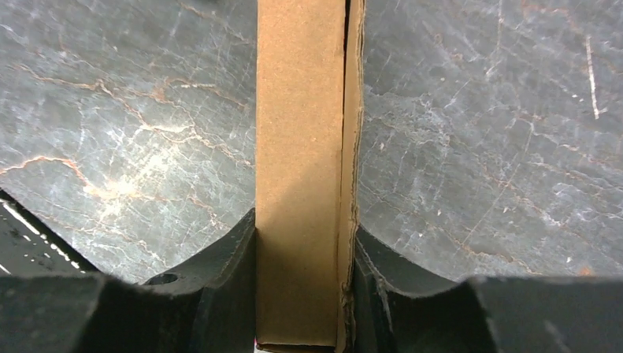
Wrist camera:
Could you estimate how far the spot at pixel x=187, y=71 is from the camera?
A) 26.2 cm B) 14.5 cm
A) 26.2 cm
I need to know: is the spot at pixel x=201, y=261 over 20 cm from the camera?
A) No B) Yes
A) No
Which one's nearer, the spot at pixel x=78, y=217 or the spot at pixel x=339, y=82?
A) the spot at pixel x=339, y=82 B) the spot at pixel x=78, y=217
A) the spot at pixel x=339, y=82
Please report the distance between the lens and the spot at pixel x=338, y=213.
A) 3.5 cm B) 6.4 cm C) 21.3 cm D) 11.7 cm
D) 11.7 cm
